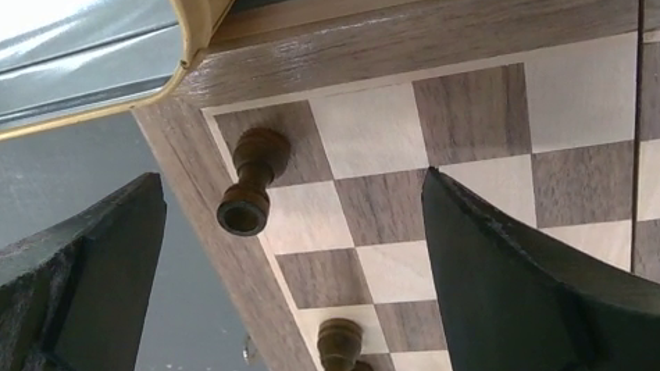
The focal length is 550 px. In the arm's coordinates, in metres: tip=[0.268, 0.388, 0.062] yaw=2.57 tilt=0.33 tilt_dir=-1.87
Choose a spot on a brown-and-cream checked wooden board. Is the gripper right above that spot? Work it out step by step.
Brown-and-cream checked wooden board: at (631, 167)
Where the gripper would land: (301, 141)
Error right in the image ≈ 0.096 m
Error up in the image ≈ 0.001 m
Image right, in the arm's axes = (cos(yaw), sin(yaw)) = (cos(2.57), sin(2.57)) = (-0.841, 0.541)
Image up, in the arm's axes = (-sin(yaw), cos(yaw)) = (-0.541, -0.841)
Move = error right × image right + error up × image up = 0.096 × (-0.841, 0.541) + 0.001 × (-0.541, -0.841) = (-0.081, 0.051) m
New position = tip + move = (0.268, 0.388) + (-0.081, 0.051) = (0.187, 0.439) m
Length of the move = √((-0.081)² + 0.051²) = 0.096 m
Lined up (within 0.02 m)? 0.096 ≥ 0.02, so no
